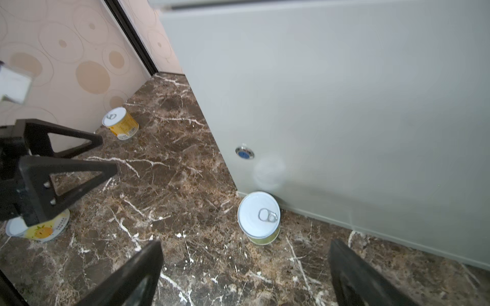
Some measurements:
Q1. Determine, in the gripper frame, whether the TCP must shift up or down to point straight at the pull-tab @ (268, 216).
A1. down

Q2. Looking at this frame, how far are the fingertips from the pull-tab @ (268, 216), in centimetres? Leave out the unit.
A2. 21.3

